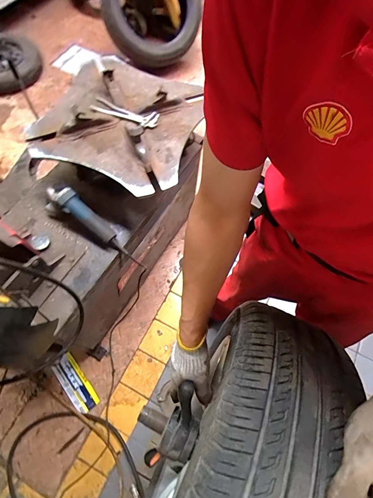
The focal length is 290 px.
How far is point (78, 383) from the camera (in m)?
1.24
